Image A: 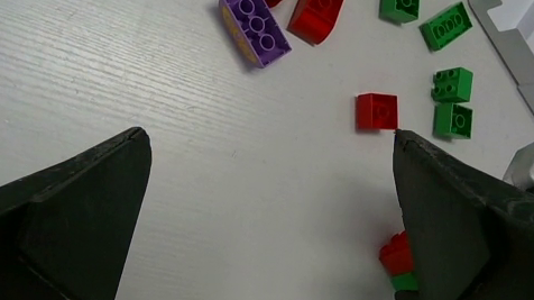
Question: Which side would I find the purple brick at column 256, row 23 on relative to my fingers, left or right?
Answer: Left

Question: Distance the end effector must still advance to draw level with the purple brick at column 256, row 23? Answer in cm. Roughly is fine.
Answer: About 18cm

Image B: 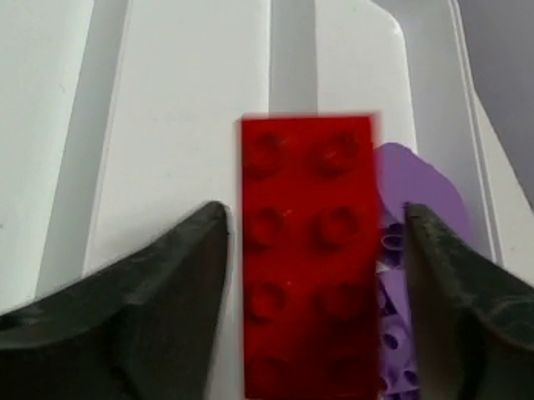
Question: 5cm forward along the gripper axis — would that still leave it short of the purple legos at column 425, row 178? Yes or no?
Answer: Yes

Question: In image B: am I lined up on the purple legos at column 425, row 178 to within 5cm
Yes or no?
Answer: No

